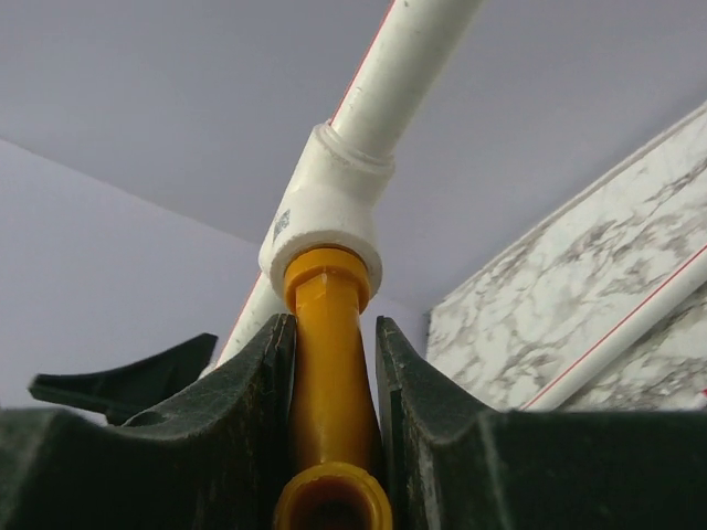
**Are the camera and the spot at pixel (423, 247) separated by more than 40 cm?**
Yes.

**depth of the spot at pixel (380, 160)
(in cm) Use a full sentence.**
The camera sees the spot at pixel (380, 160) at a depth of 16.7 cm.

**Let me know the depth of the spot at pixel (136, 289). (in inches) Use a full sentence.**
Looking through the camera, the spot at pixel (136, 289) is about 31.4 in away.

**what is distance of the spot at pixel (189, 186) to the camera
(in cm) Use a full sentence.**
Relative to the camera, the spot at pixel (189, 186) sits at a depth of 82.9 cm.

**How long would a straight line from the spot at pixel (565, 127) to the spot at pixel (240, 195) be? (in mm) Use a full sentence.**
The 3D distance between the spot at pixel (565, 127) and the spot at pixel (240, 195) comes to 517 mm.

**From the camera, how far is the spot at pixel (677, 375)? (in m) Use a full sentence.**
The z-distance from the camera to the spot at pixel (677, 375) is 0.429 m.

